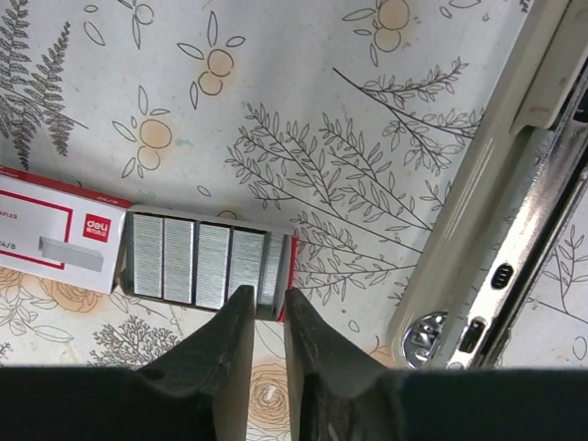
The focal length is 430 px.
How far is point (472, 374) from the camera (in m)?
0.034
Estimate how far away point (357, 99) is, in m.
0.151
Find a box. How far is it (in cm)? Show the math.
Location: (39, 226)
Edges: (20, 269), (45, 177)
Span in the image = sqrt((45 - 20)^2 + (269 - 177)^2) = 95 px
Physical span ≈ 4.0 cm
Distance = focal length * physical span / span in the image = 430 * 4.0 / 95 = 18.1 cm
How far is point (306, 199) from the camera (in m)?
0.166
